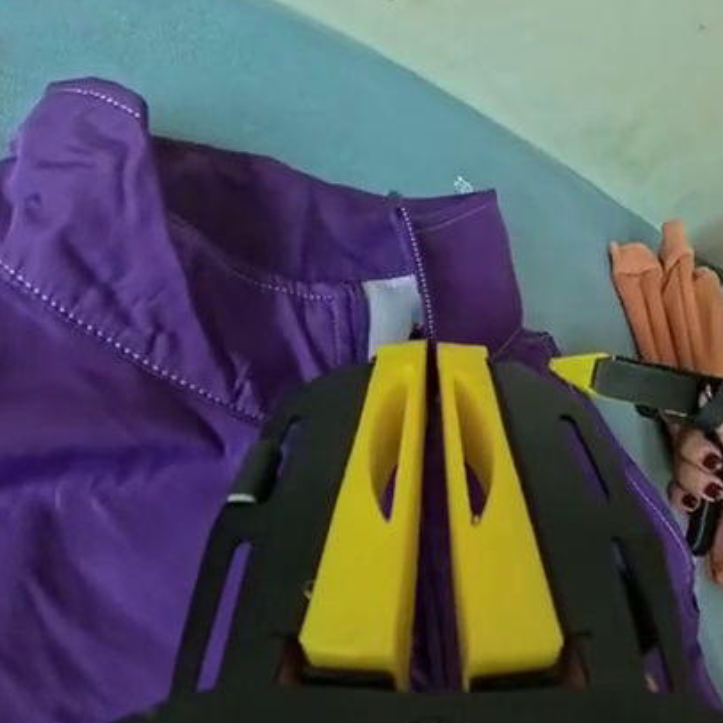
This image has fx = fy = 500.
Input: depth from camera for the point at [2, 435]
Output: 0.135 m
Input: Say the depth of the point at [123, 606].
Output: 0.146 m
Input: distance camera the point at [536, 253]
Output: 0.437 m
Input: how far away is the point at [513, 187] from the camera in this shot
Output: 0.456 m
Input: Tell me the distance from the viewpoint to the point at [246, 264].
Output: 0.222 m
